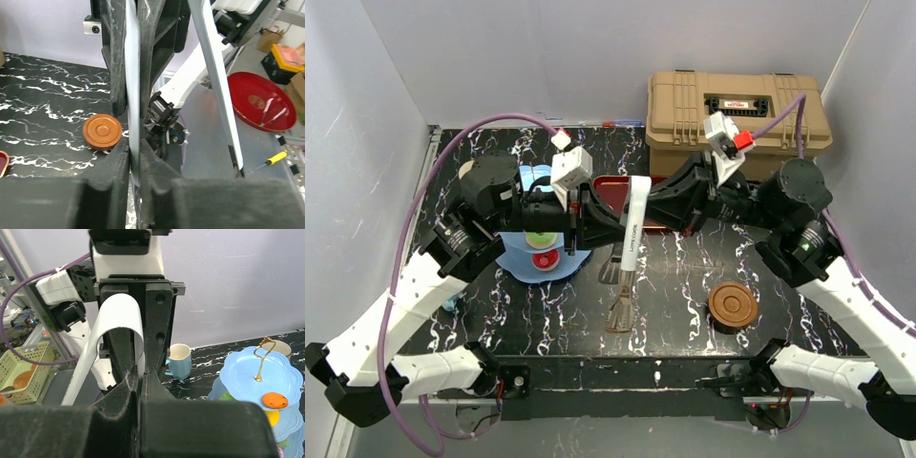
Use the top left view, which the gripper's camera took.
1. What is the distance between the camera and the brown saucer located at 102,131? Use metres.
0.574 m.
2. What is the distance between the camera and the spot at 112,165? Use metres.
0.092 m.
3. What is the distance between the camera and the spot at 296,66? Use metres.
2.340 m.
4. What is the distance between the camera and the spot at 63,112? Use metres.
0.612 m.
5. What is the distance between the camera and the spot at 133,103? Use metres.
0.098 m.
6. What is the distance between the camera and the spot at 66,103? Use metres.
0.633 m.
